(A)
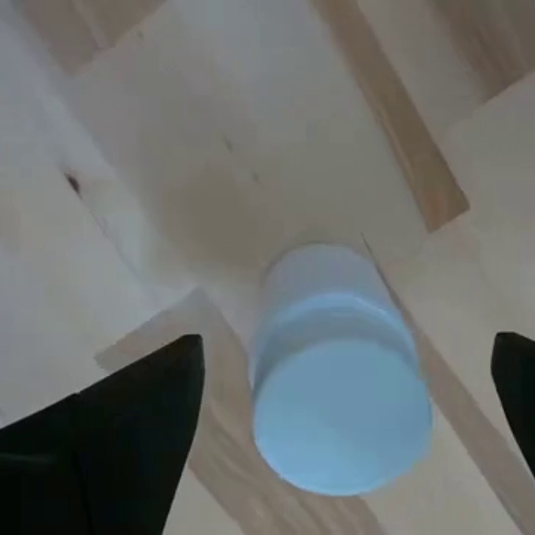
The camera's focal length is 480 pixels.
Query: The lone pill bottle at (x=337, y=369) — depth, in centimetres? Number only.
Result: 9.0
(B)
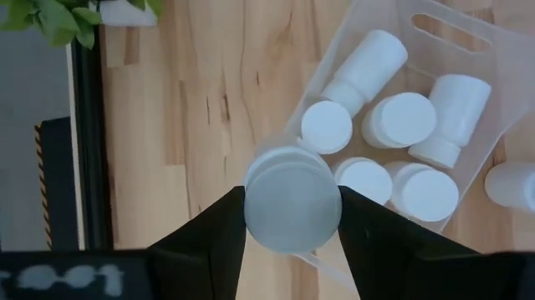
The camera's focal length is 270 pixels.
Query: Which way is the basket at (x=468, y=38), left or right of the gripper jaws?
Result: right
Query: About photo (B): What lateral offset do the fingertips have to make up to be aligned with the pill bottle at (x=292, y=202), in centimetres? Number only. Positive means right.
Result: -0.2
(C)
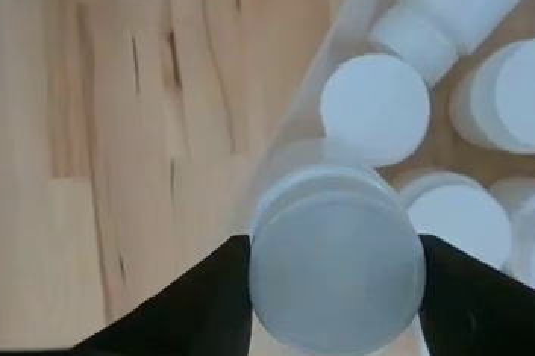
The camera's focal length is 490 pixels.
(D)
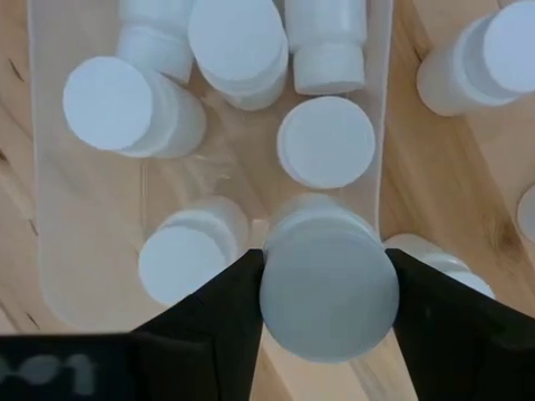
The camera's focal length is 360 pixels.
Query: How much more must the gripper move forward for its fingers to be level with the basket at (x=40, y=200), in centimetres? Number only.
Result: 10.6
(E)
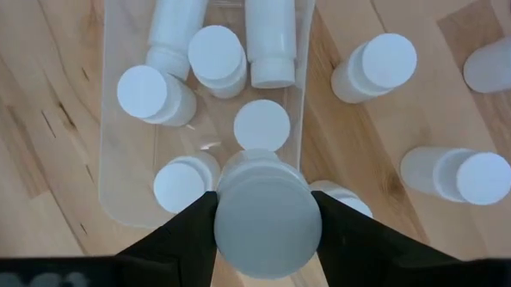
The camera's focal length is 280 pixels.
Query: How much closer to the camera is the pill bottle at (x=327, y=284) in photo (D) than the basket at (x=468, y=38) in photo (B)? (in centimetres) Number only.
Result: 15.6
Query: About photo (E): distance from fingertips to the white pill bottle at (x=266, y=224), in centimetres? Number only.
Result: 2.2
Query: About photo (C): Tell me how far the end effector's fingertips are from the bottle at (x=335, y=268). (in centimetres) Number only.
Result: 1.3
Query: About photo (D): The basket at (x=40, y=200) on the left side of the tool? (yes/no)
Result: Yes
